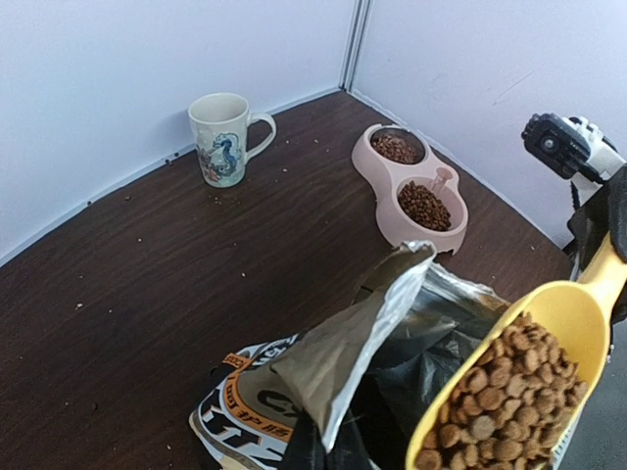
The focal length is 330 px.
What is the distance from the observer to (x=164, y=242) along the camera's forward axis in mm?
463

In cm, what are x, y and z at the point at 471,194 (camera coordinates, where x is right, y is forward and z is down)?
(30.9, 62.6, -10.4)

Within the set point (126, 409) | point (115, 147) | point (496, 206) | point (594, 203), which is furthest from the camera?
point (496, 206)

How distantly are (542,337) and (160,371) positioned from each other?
15.62 inches

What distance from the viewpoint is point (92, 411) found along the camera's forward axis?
30.4cm

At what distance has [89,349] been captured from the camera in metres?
0.349

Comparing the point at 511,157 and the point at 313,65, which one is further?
the point at 313,65

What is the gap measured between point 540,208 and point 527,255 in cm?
16.4

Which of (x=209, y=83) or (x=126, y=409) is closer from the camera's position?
(x=126, y=409)

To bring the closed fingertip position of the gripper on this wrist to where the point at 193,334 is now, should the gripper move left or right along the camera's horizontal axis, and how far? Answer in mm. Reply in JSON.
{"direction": "left", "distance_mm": 165}

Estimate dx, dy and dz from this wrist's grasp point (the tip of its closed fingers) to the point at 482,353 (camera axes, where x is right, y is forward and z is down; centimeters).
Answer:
(5.9, 1.6, -1.2)

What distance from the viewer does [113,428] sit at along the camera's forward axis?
11.79 inches

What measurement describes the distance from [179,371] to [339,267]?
0.865ft

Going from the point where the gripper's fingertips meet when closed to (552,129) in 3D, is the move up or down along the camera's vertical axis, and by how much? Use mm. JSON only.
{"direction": "up", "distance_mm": 139}

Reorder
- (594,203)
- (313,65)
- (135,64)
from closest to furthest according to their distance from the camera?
(594,203) → (135,64) → (313,65)

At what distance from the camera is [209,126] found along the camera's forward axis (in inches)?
16.94

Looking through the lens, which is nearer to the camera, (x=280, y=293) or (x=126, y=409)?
(x=126, y=409)

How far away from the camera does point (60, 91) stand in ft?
1.124

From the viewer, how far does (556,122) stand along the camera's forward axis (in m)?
0.190

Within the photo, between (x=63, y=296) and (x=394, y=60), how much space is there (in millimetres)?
833

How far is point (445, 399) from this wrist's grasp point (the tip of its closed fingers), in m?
0.044

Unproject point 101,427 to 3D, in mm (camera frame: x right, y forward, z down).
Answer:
(-268, 296, 222)

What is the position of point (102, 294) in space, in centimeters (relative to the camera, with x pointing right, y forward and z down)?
(-31.5, 39.8, 7.1)

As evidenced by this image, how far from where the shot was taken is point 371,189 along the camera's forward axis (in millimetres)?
587

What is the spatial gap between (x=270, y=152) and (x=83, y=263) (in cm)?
39.2

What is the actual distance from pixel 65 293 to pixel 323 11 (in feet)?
2.423

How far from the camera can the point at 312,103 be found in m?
0.739
